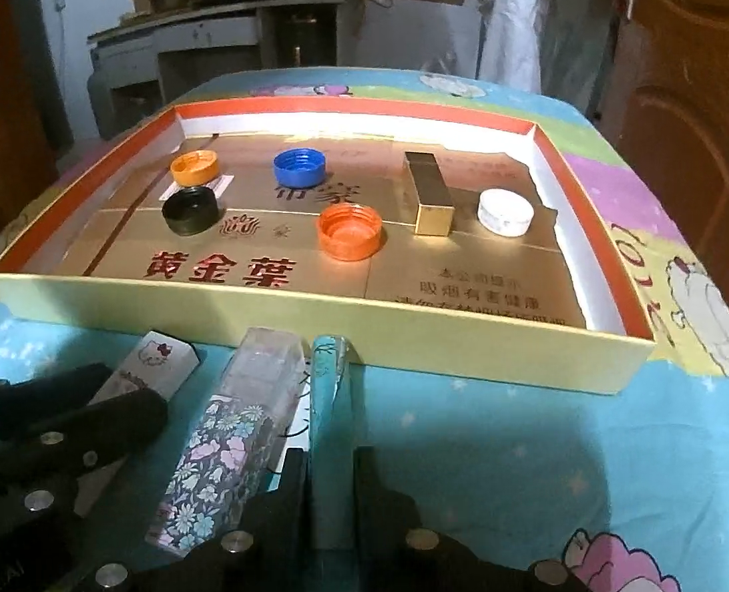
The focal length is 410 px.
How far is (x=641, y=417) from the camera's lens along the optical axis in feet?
0.45

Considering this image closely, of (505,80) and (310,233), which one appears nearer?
(310,233)

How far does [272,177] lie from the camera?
0.24 metres

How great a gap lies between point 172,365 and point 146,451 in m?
0.03

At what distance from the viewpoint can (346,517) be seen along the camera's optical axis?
93mm

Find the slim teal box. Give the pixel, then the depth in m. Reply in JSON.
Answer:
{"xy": [330, 430], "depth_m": 0.109}

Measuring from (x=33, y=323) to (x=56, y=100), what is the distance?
294.3cm

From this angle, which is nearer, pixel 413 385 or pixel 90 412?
pixel 90 412

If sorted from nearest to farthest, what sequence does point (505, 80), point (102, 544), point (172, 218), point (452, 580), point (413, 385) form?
point (452, 580) → point (102, 544) → point (413, 385) → point (172, 218) → point (505, 80)

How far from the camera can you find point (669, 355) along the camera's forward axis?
16.3cm

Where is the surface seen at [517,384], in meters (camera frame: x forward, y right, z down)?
(0.146, 0.058, 0.032)

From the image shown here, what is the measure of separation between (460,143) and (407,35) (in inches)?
73.50

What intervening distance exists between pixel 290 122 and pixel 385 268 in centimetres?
18.9

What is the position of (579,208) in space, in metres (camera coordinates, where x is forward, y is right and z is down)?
(0.205, 0.119, -0.052)

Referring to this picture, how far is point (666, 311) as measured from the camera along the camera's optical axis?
0.19m

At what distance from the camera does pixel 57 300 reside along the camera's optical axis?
145mm

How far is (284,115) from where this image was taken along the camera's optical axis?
307mm

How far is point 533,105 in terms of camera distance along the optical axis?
1.524ft

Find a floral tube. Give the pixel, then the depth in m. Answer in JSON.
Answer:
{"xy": [213, 471], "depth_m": 0.100}
